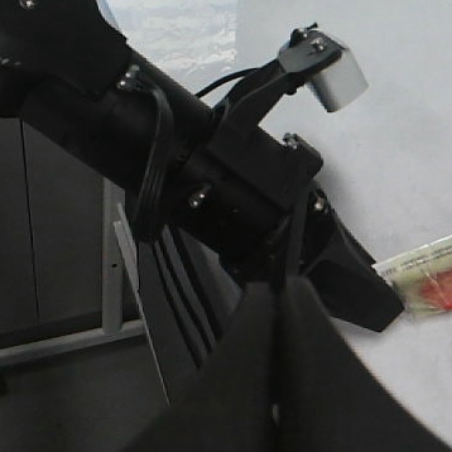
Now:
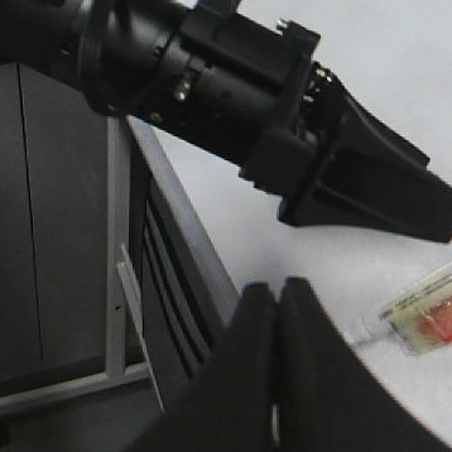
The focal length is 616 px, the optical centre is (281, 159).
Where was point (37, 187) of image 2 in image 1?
[33, 142]
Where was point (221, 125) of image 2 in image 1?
moved
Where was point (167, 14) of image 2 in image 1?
moved
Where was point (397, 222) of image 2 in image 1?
moved
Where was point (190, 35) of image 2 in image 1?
moved
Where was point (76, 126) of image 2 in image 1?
hidden
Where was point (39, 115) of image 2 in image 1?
hidden
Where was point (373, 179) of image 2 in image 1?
moved
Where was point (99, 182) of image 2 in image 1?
hidden
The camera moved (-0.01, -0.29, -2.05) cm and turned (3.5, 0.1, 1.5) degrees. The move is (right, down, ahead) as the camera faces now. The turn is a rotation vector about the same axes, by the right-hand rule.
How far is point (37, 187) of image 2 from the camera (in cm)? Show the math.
Same point in image 1: (33, 142)
Lens distortion: small
With the camera's turn undone = (33, 142) rotated by (-3.5, -0.1, -1.5) degrees = (32, 186)
Shift in x = 32 - 37 = -5 px, too small to triangulate
Depth by eye ≈ 109.0 cm
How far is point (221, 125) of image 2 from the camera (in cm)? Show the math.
Same point in image 1: it moved, so can't triangulate
Depth by eye ≈ 27.9 cm
